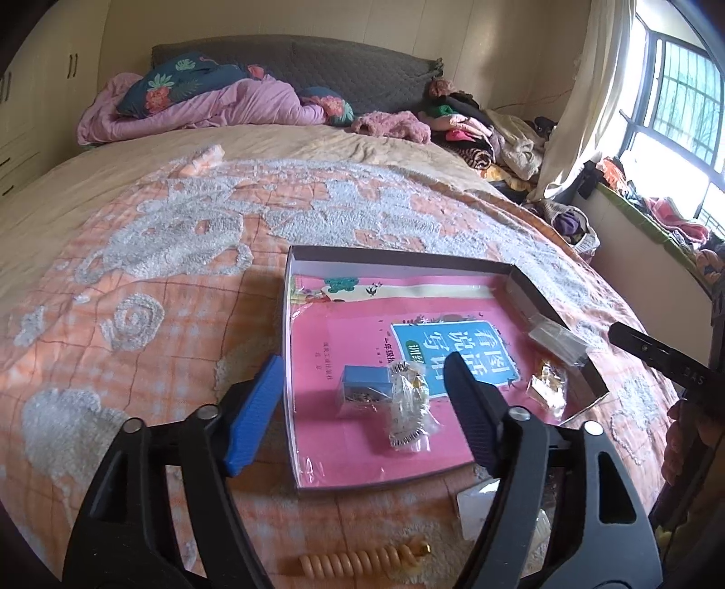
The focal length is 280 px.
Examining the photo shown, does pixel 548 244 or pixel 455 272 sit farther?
pixel 548 244

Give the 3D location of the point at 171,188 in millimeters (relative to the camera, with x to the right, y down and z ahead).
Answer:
(-358, -190, 412)

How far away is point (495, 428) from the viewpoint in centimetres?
6.6

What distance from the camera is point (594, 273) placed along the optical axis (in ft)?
1.620

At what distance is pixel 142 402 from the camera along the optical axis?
0.485ft

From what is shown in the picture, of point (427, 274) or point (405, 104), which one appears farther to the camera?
point (405, 104)

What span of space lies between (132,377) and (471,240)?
51.9 centimetres

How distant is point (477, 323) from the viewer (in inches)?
11.36

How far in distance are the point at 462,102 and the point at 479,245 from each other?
167.6cm

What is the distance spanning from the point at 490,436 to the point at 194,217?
1.408ft

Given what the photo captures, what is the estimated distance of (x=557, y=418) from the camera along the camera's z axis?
0.191 m

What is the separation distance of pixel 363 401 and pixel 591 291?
1.758 feet

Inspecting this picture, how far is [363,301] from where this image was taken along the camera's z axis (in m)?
0.286

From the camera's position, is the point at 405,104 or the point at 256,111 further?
the point at 405,104

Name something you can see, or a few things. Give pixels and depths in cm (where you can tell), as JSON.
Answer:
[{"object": "window", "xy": [680, 91]}, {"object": "small blue box", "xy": [365, 385], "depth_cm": 16.1}, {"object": "flat clear bag", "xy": [558, 340]}, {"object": "orange checked blanket", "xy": [136, 272], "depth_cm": 23.3}, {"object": "shallow open box", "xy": [290, 363]}]

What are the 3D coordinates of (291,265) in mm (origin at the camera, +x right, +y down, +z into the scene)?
(-71, -23, 274)

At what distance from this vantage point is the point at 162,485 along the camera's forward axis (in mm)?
49

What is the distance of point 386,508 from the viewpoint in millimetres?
138
